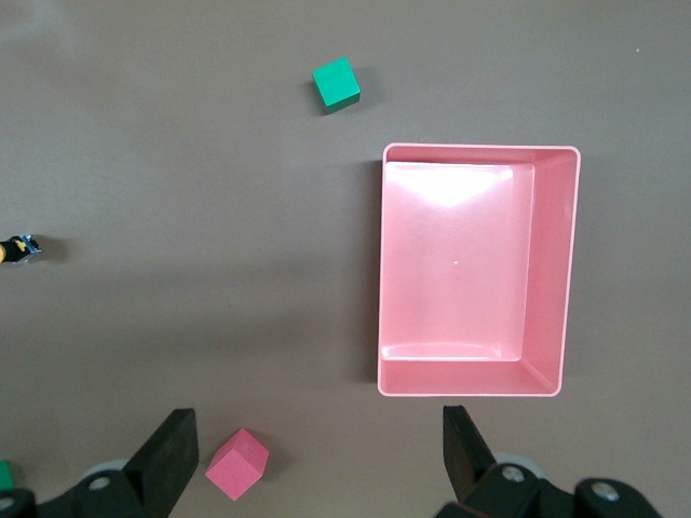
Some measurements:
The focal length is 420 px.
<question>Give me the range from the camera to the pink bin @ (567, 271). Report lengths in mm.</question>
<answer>530 mm</answer>
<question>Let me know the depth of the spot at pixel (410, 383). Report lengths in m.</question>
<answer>0.580 m</answer>
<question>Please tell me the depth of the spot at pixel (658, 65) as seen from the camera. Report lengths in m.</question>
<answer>0.585 m</answer>
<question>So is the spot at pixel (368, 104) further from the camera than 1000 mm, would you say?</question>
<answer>no</answer>
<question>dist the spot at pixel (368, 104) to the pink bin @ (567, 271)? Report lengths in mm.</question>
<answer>350 mm</answer>
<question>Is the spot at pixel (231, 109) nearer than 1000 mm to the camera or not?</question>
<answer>yes</answer>
